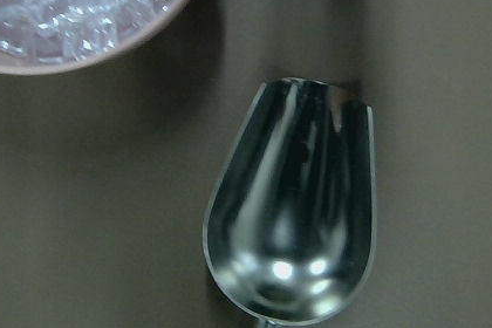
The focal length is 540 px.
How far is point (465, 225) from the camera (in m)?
0.346
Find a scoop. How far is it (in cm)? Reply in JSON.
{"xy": [291, 212], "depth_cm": 32.1}
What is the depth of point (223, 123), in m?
0.361
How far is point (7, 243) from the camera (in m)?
0.361
